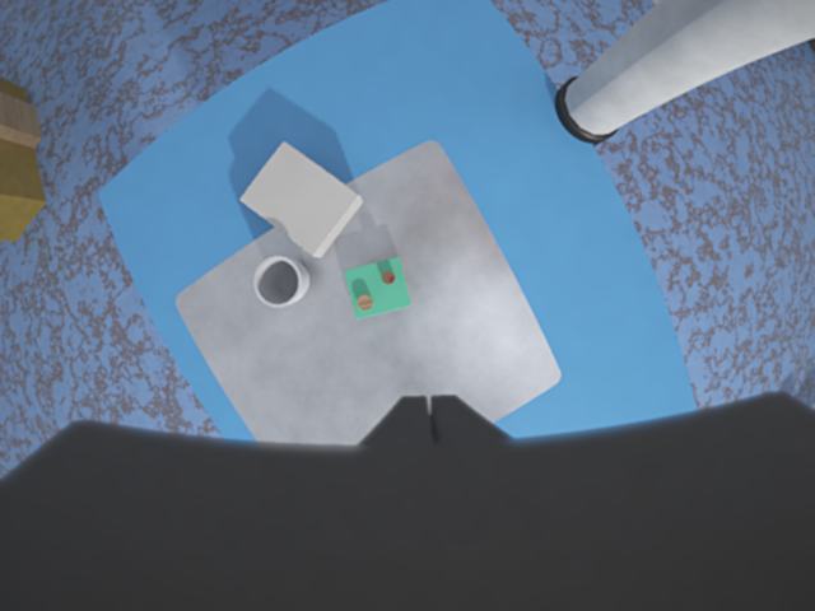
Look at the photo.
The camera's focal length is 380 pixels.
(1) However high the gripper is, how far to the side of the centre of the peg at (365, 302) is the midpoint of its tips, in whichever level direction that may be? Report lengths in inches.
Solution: 1.4
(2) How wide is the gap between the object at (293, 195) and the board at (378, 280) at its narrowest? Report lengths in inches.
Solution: 1.2
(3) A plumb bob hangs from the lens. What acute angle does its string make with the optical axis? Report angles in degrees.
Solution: 6
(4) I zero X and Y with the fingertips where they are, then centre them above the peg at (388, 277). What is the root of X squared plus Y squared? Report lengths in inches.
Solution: 1.1
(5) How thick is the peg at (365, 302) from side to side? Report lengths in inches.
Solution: 0.6
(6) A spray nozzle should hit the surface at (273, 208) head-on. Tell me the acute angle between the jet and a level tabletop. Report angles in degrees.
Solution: 90
